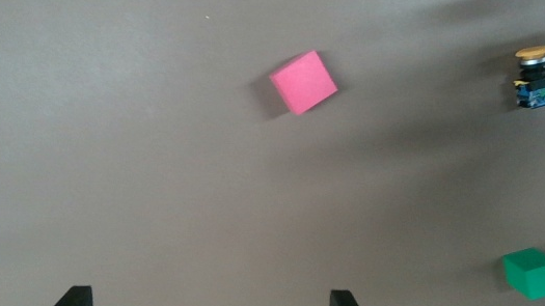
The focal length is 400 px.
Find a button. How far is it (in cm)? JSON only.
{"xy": [534, 78], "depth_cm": 53.7}
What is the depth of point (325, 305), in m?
0.64
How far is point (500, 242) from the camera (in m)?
0.62
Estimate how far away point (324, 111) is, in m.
0.57
